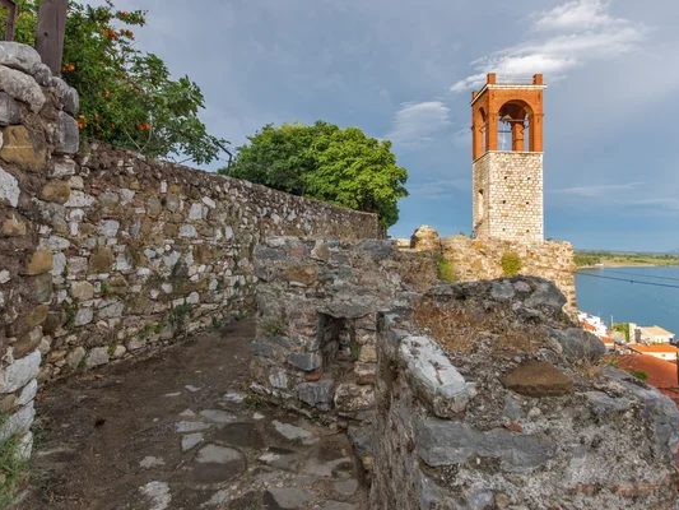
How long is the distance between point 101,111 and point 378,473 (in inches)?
197

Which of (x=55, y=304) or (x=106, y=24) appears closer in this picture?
(x=55, y=304)

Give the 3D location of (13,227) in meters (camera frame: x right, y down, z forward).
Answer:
(-1.57, -0.13, 1.77)

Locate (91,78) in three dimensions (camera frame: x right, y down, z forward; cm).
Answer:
(-286, -203, 426)

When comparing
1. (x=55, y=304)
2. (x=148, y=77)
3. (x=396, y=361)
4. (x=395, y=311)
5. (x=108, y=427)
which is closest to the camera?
(x=396, y=361)

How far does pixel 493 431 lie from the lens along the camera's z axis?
4.34 ft

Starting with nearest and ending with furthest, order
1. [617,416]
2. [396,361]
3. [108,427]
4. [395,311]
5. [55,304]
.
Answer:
[617,416], [396,361], [395,311], [108,427], [55,304]

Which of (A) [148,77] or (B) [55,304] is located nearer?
(B) [55,304]

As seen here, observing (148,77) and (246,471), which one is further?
(148,77)

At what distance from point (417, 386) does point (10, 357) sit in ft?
6.31

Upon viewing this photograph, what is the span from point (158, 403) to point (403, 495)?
103 inches

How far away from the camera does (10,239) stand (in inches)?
69.4

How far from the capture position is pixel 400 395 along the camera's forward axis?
168 centimetres

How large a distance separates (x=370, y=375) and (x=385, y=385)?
1.28 metres

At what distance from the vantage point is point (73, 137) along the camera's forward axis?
225 cm

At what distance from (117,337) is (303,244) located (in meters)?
2.43

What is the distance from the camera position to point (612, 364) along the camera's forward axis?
5.70 feet

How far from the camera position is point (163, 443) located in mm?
2718

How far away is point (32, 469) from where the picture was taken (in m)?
2.22

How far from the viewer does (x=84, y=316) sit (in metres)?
3.69

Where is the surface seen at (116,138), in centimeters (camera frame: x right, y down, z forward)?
(-330, -172, 548)

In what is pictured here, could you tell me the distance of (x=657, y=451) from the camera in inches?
52.7

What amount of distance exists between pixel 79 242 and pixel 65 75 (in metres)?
1.99
